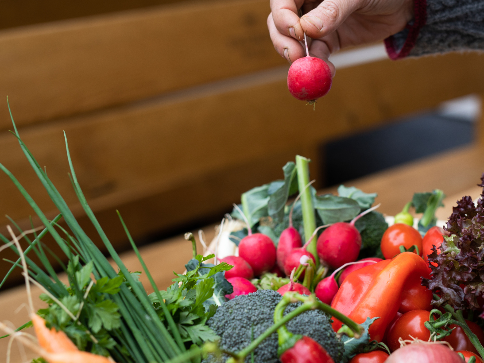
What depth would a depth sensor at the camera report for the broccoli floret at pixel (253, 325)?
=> 87.7 centimetres.
